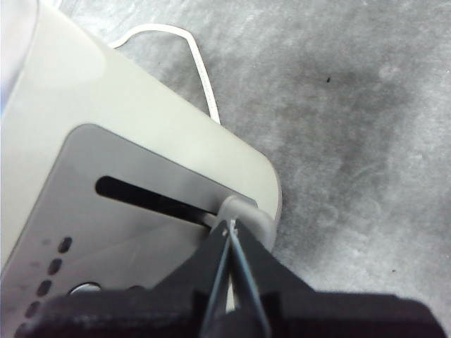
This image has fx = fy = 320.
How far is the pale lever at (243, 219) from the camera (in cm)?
13.9
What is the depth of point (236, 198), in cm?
14.4
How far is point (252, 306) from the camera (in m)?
0.085
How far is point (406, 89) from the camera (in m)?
0.191
